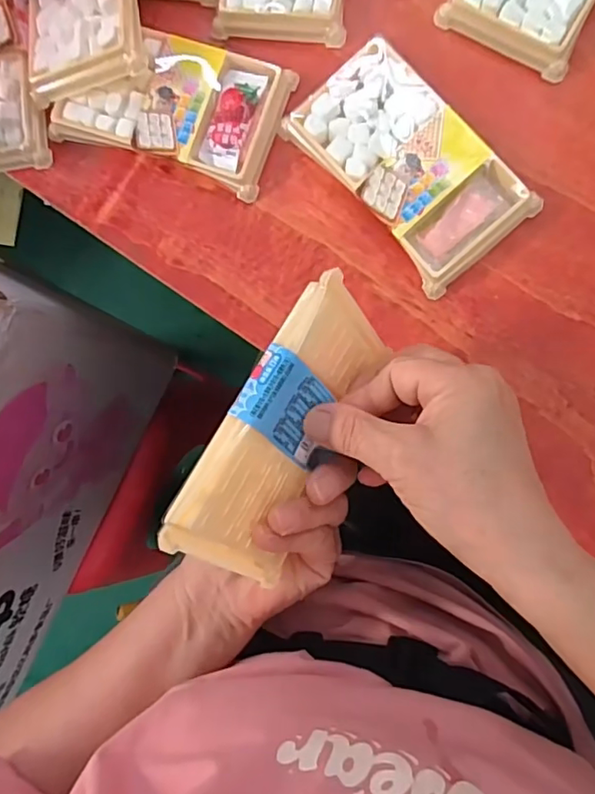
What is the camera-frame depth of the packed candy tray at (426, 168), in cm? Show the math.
Edges: (330, 76), (488, 252)
Real size across the line of sight ~ 13.4 cm
Size in the image = sqrt((488 - 330)**2 + (252 - 76)**2) = 237 px
Focal length ~ 560 px
Depth = focal length * real size / size in the image = 560 * 13.4 / 237 = 31.7 cm
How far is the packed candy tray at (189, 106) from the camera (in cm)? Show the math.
Edges: (54, 103), (263, 170)
Real size across the line of sight ~ 13.1 cm
Size in the image = sqrt((263 - 54)**2 + (170 - 103)**2) = 219 px
Depth = focal length * real size / size in the image = 560 * 13.1 / 219 = 33.5 cm
